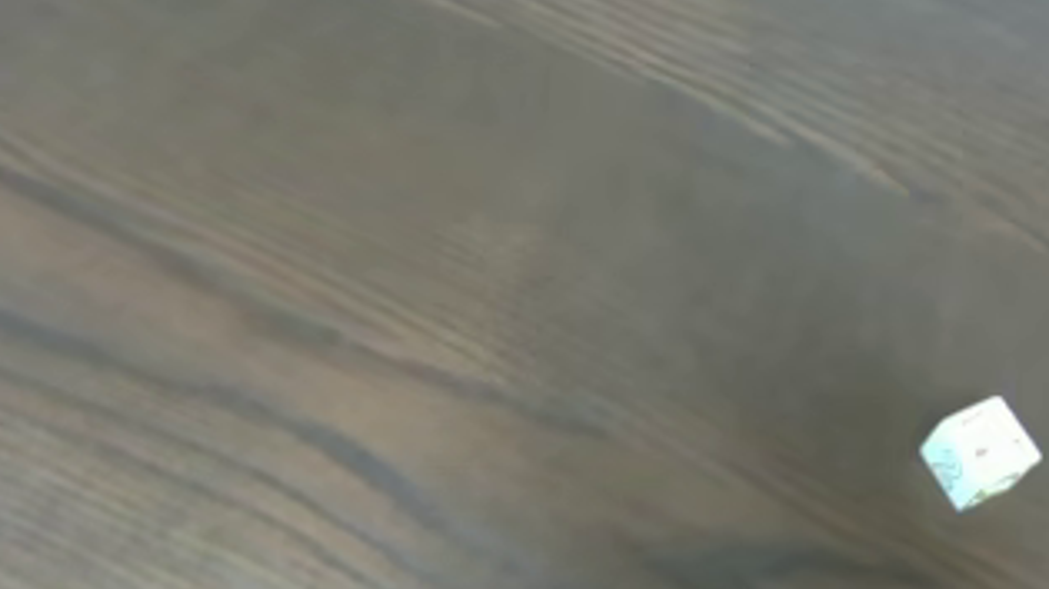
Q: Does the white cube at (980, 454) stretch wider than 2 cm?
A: yep
